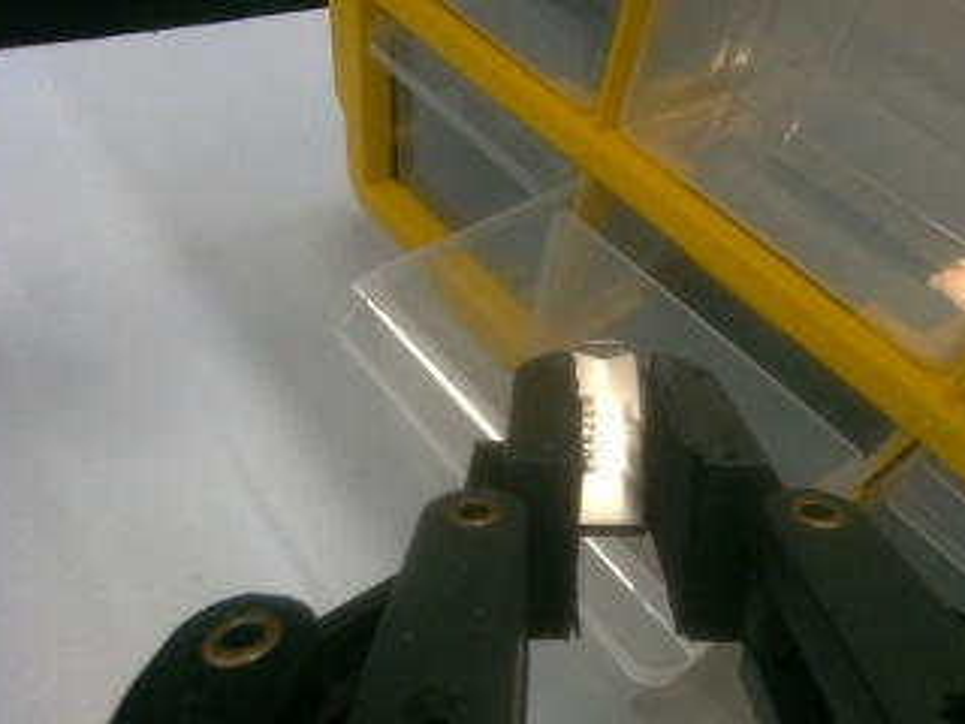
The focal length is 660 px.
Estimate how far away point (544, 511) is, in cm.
7.5
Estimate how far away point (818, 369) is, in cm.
17.9
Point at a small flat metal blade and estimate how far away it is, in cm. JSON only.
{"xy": [610, 454], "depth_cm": 9.2}
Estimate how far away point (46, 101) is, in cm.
34.1
